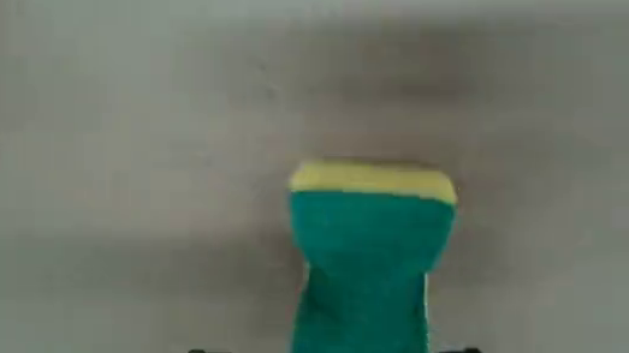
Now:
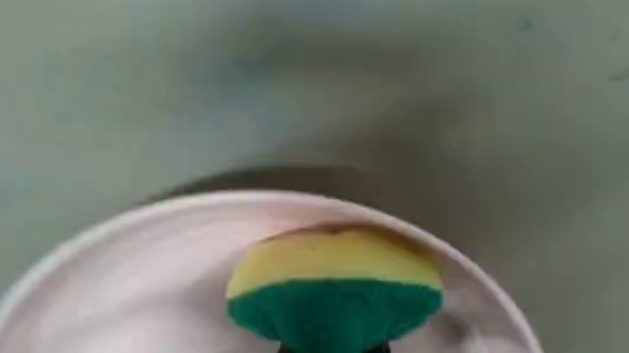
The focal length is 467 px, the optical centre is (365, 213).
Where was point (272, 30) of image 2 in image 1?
out of view
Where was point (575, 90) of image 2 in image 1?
out of view
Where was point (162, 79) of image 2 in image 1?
out of view
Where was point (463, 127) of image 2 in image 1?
out of view
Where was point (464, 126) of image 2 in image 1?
out of view
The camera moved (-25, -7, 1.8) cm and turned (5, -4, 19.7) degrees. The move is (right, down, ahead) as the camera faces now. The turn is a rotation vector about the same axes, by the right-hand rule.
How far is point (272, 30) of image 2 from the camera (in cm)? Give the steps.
Match in image 1: out of view, so can't triangulate
Depth by eye ~ 13.4 cm
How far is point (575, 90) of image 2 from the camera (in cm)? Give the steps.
Match in image 1: out of view, so can't triangulate
Depth by eye ~ 14.5 cm
